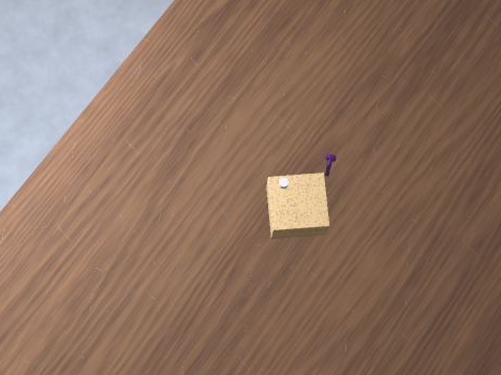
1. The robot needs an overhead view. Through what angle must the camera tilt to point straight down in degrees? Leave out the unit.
17
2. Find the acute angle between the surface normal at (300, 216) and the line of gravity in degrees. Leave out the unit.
0
